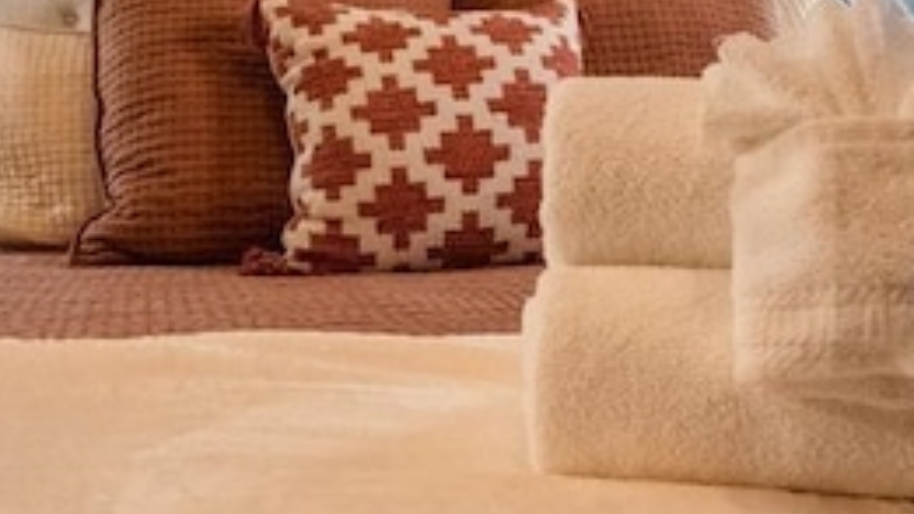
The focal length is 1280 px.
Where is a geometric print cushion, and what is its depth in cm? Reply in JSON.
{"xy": [414, 131], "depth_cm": 183.5}
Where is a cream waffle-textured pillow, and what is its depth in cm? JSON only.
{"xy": [5, 131], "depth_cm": 227.2}
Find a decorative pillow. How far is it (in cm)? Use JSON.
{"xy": [201, 92], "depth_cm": 201.4}
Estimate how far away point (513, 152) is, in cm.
182.5
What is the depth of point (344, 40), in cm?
190.6
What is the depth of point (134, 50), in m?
2.070
